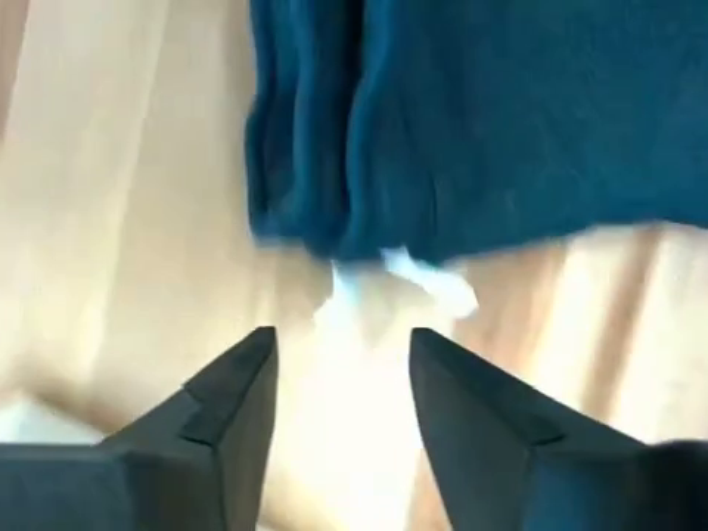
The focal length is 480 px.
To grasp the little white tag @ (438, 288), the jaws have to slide right.
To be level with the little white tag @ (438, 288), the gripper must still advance 3 in.
